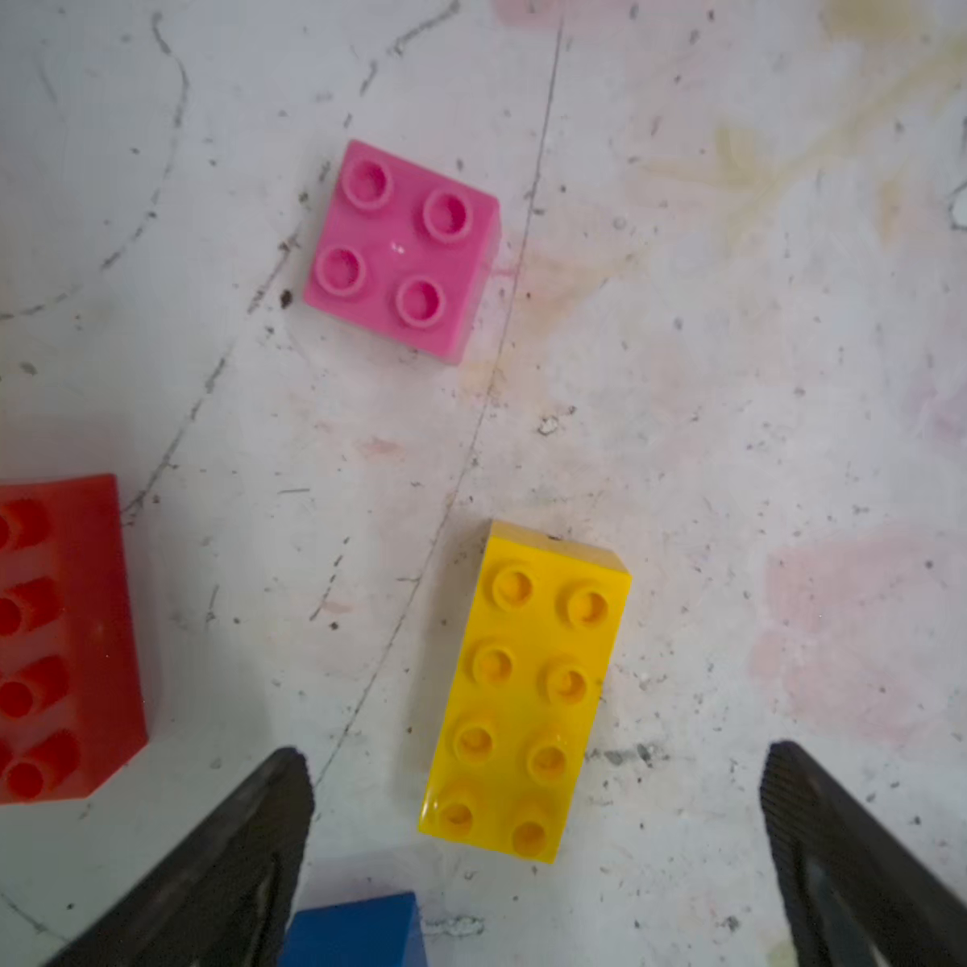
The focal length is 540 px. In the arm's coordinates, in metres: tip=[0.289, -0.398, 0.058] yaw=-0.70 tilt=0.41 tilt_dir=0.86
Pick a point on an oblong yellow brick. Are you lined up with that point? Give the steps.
Oblong yellow brick: at (527, 686)
Spot straight below the gripper: (537, 712)
Error right in the picture ≈ -0.002 m
Error up in the picture ≈ 0.005 m
Picture right, in the arm's axes = (cos(yaw), sin(yaw)) = (cos(-0.70), sin(-0.70)) = (0.765, -0.644)
Picture up, in the arm's axes = (-sin(yaw), cos(yaw)) = (0.644, 0.765)
Move = error right · picture right + error up · picture up = -0.002 · (0.765, -0.644) + 0.005 · (0.644, 0.765) = (0.002, 0.005) m
Goal = tip + move = (0.289, -0.398) + (0.002, 0.005) = (0.291, -0.393) m
Length of the move = √(0.002² + 0.005²) = 0.005 m
Lined up (within 0.02 m)? 0.005 < 0.02, so yes
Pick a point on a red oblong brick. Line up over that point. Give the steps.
Red oblong brick: at (18, 636)
Spot straight below the gripper: (537, 712)
Error right in the picture ≈ -0.104 m
Error up in the picture ≈ 0.018 m
Picture right, in the arm's axes = (cos(yaw), sin(yaw)) = (cos(-0.70), sin(-0.70)) = (0.765, -0.644)
Picture up, in the arm's axes = (-sin(yaw), cos(yaw)) = (0.644, 0.765)
Move = error right · picture right + error up · picture up = -0.104 · (0.765, -0.644) + 0.018 · (0.644, 0.765) = (-0.068, 0.081) m
Goal = tip + move = (0.289, -0.398) + (-0.068, 0.081) = (0.221, -0.317) m
Length of the move = √((-0.068)² + 0.081²) = 0.106 m
Lined up before the move (within 0.02 m)? 0.106 ≥ 0.02, so no
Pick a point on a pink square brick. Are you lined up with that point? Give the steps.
Pink square brick: at (403, 251)
Spot straight below the gripper: (537, 712)
Error right in the picture ≈ -0.026 m
Error up in the picture ≈ 0.090 m
Picture right, in the arm's axes = (cos(yaw), sin(yaw)) = (cos(-0.70), sin(-0.70)) = (0.765, -0.644)
Picture up, in the arm's axes = (-sin(yaw), cos(yaw)) = (0.644, 0.765)
Move = error right · picture right + error up · picture up = -0.026 · (0.765, -0.644) + 0.090 · (0.644, 0.765) = (0.038, 0.086) m
Goal = tip + move = (0.289, -0.398) + (0.038, 0.086) = (0.327, -0.312) m
Length of the move = √(0.038² + 0.086²) = 0.094 m
Lined up (within 0.02 m)? 0.094 ≥ 0.02, so no
